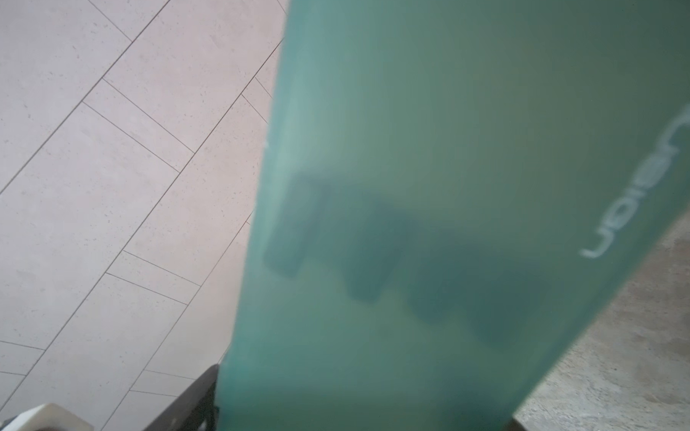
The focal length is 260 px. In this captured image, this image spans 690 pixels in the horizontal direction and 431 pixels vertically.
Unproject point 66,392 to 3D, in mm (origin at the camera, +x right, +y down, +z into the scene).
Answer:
(-433, 256, 366)

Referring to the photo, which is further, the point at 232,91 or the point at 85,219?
the point at 232,91

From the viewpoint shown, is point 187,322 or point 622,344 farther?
point 187,322

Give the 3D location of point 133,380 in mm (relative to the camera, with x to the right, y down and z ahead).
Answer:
(-374, 273, 423)

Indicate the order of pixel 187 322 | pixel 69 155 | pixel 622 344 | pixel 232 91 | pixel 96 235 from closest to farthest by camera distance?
pixel 622 344 < pixel 69 155 < pixel 96 235 < pixel 232 91 < pixel 187 322

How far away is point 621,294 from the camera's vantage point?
0.282 metres

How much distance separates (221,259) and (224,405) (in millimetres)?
463

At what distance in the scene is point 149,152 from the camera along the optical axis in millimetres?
376

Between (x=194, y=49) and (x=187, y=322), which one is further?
(x=187, y=322)

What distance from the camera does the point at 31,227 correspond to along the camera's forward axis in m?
0.312

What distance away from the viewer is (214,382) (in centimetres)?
7.7

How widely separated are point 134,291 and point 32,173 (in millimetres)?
196

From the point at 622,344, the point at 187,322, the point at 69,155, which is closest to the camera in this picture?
the point at 622,344

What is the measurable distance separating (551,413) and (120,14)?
26.03 inches

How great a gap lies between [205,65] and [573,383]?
0.603 metres

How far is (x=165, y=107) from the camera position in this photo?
0.378 m

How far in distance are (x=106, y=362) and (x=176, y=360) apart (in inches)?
4.17

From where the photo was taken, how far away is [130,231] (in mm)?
380

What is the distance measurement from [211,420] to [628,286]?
39.9cm

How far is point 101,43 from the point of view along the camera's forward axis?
12.71 inches

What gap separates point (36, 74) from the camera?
0.293 meters

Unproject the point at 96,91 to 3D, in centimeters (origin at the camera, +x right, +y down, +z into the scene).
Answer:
(-32.4, -15.0, 32.7)

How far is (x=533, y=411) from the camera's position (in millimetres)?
269
